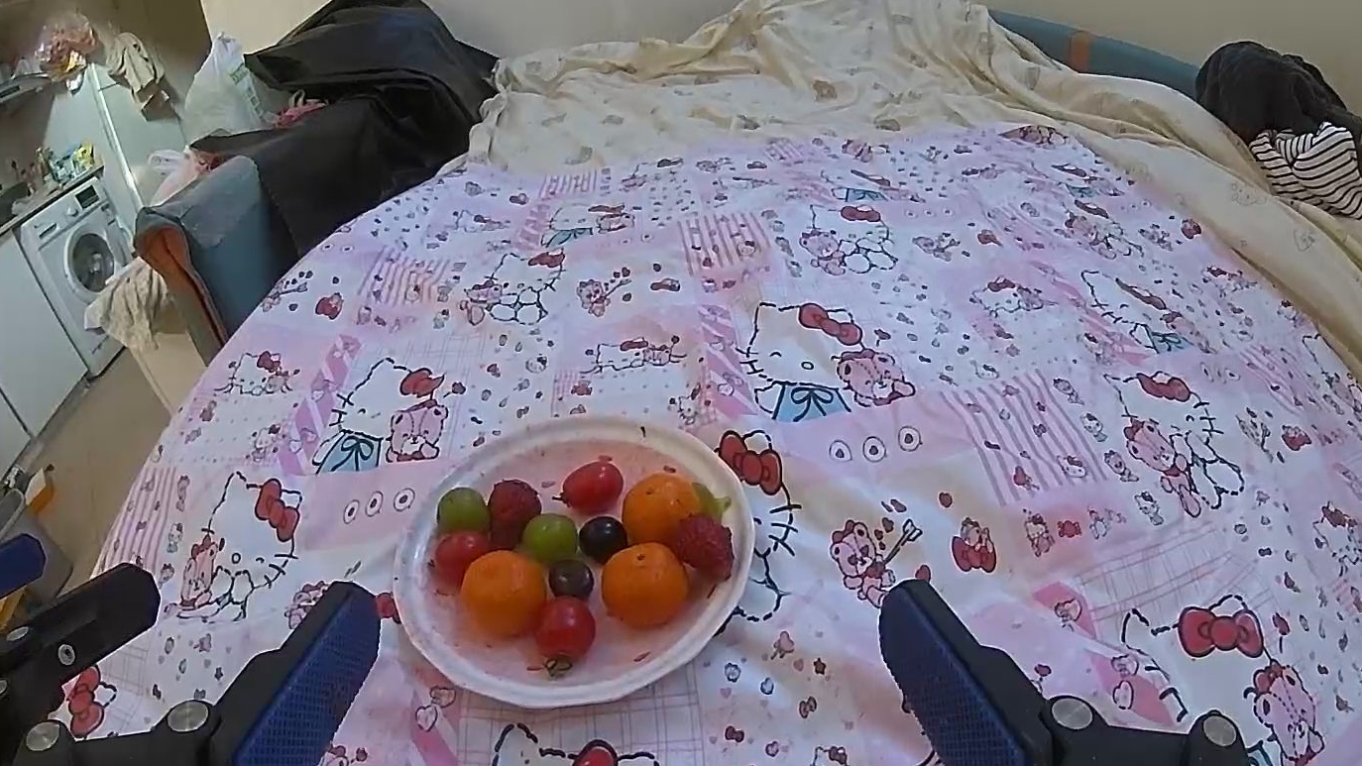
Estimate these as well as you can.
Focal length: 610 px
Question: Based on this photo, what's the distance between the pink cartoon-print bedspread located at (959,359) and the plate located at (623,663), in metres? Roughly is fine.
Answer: 0.30

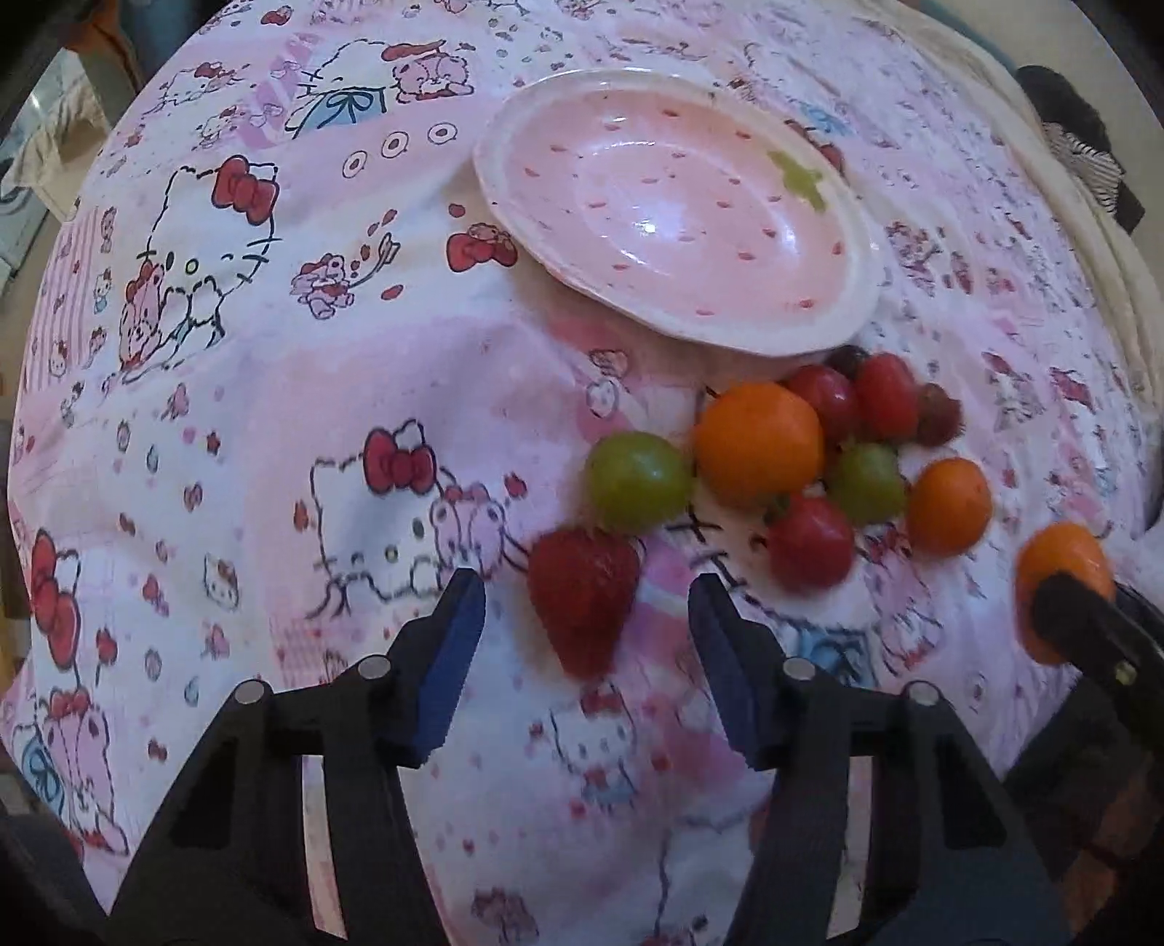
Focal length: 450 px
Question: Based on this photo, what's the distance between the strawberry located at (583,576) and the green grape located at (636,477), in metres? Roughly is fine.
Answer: 0.04

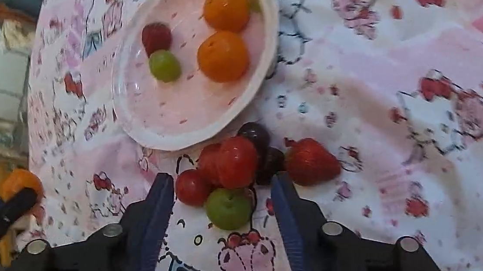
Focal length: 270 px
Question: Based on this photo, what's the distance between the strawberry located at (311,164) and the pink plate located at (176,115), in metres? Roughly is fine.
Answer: 0.14

